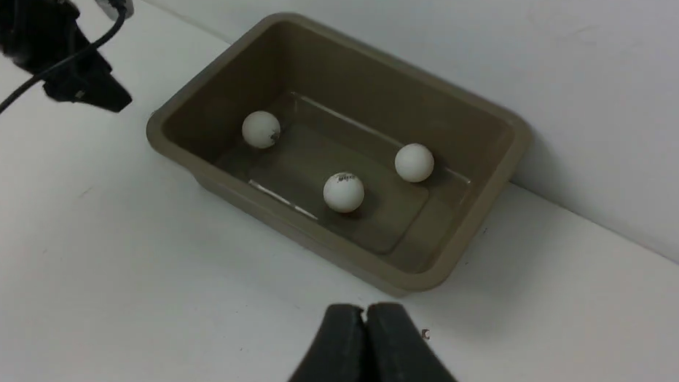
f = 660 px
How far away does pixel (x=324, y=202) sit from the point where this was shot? Around 67.9 centimetres.
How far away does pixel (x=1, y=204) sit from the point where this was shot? Around 65.7 centimetres.
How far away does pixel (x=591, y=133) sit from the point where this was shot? Around 60.5 centimetres.
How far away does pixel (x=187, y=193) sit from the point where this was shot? Around 67.5 centimetres.
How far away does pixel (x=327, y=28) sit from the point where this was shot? Around 69.1 centimetres.
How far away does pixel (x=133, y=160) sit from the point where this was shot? Around 69.6 centimetres.
